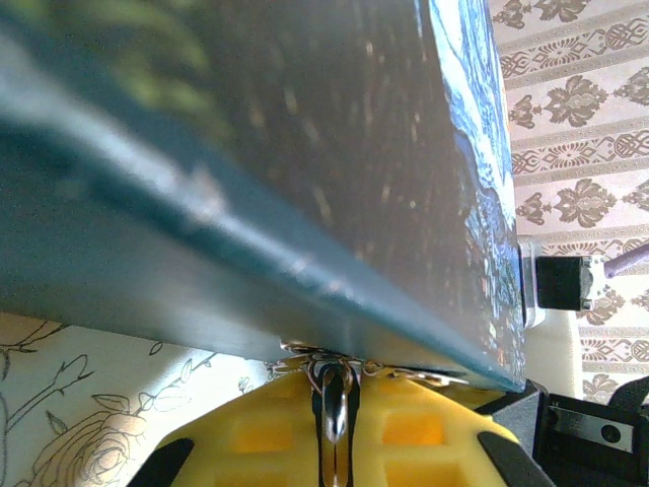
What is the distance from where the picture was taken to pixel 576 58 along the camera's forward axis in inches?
20.93

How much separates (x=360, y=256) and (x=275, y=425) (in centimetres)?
4.3

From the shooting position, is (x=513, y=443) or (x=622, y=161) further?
(x=622, y=161)

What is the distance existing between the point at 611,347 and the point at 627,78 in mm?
364

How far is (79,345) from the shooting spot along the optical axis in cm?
8.2

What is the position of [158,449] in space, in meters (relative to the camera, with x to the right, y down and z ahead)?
(-0.026, 0.032, 0.060)

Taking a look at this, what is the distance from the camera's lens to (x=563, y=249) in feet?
1.85

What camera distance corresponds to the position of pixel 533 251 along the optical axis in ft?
0.56

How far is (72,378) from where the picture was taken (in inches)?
3.15

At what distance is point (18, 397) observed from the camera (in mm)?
72

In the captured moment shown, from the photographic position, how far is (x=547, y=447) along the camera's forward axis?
0.507 ft

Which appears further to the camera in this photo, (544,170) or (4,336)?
(544,170)

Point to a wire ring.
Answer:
(314,358)

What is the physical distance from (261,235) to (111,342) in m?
0.07

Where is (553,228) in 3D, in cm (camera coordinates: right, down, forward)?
(32.6, -2.2, 56.8)

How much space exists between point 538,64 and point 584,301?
20.20 inches

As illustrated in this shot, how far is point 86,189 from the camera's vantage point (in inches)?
1.07

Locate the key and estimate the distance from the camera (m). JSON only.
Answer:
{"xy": [337, 414], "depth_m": 0.072}
